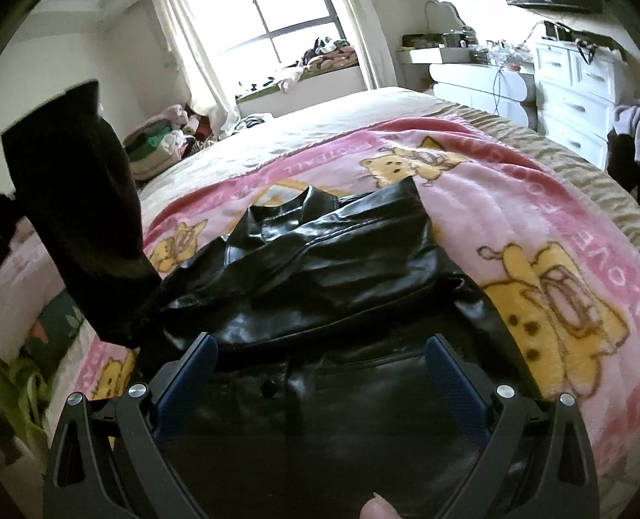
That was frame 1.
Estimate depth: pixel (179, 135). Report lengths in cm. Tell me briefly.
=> From the lens, pixel (179, 135) is about 173.2 cm away.
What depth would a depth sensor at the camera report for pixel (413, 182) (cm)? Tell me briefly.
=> The depth of pixel (413, 182) is 33.1 cm.
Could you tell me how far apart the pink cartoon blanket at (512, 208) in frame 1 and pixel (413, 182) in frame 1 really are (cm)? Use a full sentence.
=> Between the pink cartoon blanket at (512, 208) in frame 1 and pixel (413, 182) in frame 1, the distance is 15.7 cm.
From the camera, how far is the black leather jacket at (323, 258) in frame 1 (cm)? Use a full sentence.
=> From where the picture was taken, the black leather jacket at (323, 258) in frame 1 is about 29.0 cm away.
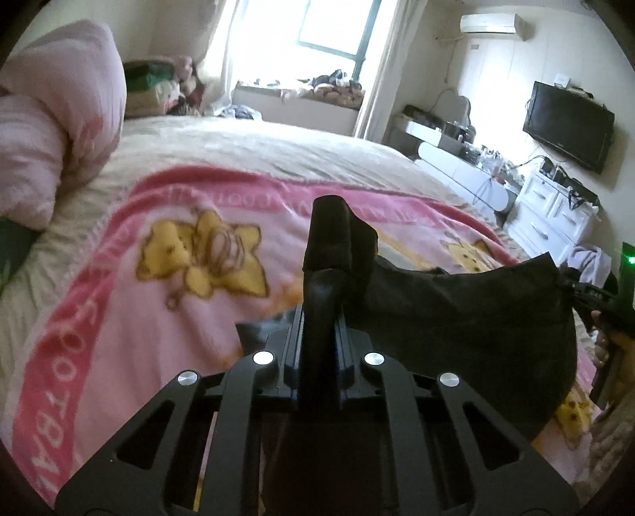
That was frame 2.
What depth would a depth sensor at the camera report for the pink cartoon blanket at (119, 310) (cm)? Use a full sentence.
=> Along the camera's viewing axis, the pink cartoon blanket at (119, 310) is 21.1 cm out.
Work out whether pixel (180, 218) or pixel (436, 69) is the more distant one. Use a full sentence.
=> Comparing pixel (436, 69) and pixel (180, 218), the more distant object is pixel (436, 69).
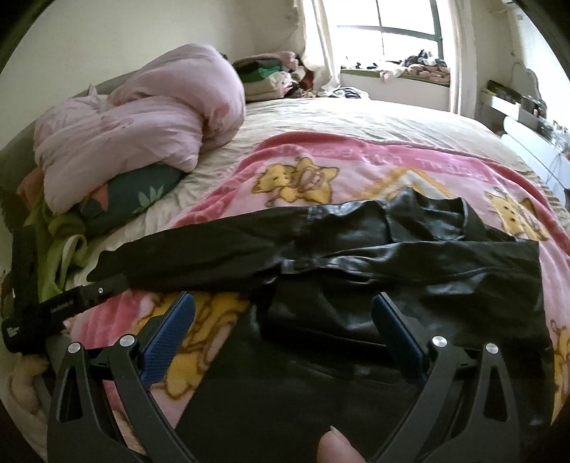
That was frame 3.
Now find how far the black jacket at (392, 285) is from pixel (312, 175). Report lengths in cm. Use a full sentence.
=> As the crow flies, pixel (312, 175) to the black jacket at (392, 285) is 32.5 cm.
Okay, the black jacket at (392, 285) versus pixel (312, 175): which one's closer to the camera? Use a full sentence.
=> Of the black jacket at (392, 285) and pixel (312, 175), the one in front from the camera's view is the black jacket at (392, 285).
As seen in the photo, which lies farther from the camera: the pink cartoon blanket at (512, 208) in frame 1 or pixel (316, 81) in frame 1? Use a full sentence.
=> When the pink cartoon blanket at (512, 208) in frame 1 and pixel (316, 81) in frame 1 are compared by camera distance, the farther is pixel (316, 81) in frame 1.
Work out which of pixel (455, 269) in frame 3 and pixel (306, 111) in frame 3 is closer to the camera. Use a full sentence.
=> Between pixel (455, 269) in frame 3 and pixel (306, 111) in frame 3, the lens is nearest to pixel (455, 269) in frame 3.
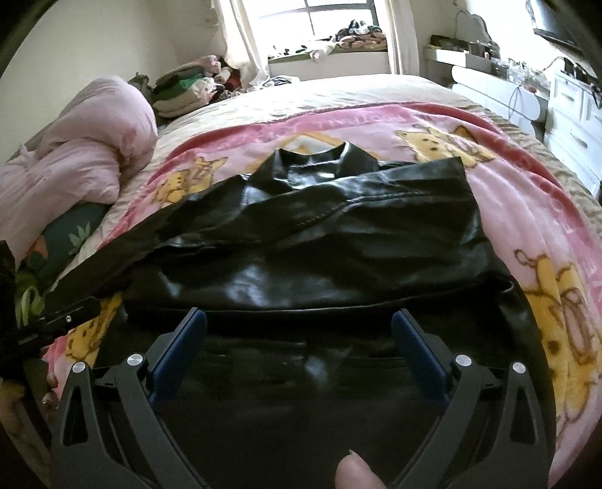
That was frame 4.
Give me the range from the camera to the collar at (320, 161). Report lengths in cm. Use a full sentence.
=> From the viewpoint of this photo, the collar at (320, 161) is 37.3 cm away.
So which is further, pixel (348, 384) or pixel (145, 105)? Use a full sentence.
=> Of pixel (348, 384) and pixel (145, 105), the camera is farther from pixel (145, 105).
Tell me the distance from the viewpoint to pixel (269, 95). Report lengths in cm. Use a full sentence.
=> Seen from the camera, pixel (269, 95) lies at a depth of 110.9 cm.
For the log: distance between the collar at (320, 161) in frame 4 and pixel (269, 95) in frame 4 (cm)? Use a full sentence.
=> In the real scene, the collar at (320, 161) in frame 4 and pixel (269, 95) in frame 4 are separated by 105.3 cm, point to point.
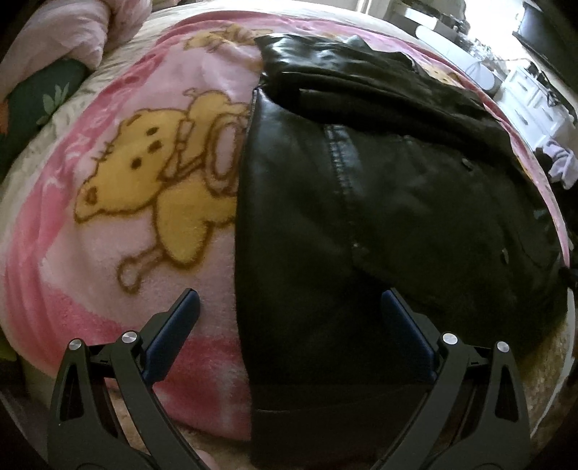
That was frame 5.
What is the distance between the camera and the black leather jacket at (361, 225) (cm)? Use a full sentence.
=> Seen from the camera, the black leather jacket at (361, 225) lies at a depth of 12.5 cm.
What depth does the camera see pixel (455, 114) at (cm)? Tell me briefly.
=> In camera coordinates, pixel (455, 114) has a depth of 21.1 cm.
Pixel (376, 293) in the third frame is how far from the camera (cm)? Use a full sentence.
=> Looking through the camera, pixel (376, 293) in the third frame is about 22.9 cm away.
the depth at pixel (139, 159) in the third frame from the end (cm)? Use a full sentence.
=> The estimated depth of pixel (139, 159) in the third frame from the end from the camera is 47.8 cm.
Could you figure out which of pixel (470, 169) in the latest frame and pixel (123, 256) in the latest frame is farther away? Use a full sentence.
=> Between pixel (470, 169) in the latest frame and pixel (123, 256) in the latest frame, the object deeper in the scene is pixel (470, 169) in the latest frame.
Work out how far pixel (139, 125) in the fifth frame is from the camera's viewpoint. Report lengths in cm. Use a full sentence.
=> Relative to the camera, pixel (139, 125) in the fifth frame sits at a depth of 16.9 cm.
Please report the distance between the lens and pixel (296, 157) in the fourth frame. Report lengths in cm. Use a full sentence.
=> Measured from the camera, pixel (296, 157) in the fourth frame is 38.7 cm away.
